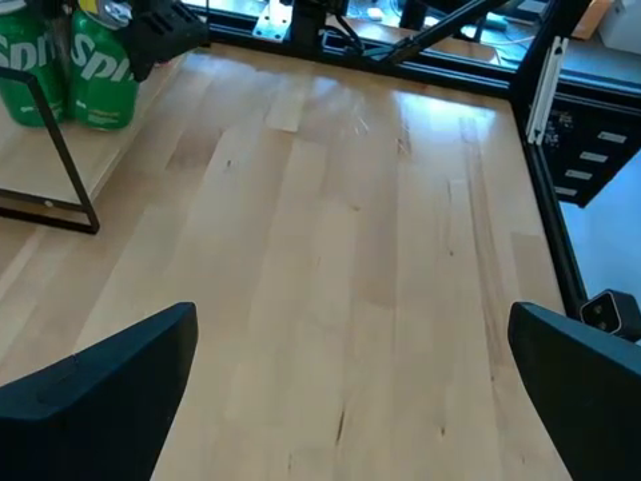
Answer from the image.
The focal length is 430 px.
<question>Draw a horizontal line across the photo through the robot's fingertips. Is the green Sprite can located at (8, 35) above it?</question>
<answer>Yes.</answer>
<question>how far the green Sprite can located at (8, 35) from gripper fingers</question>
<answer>Looks like 17.5 in.</answer>
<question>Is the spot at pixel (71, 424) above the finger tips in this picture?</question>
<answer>No.</answer>
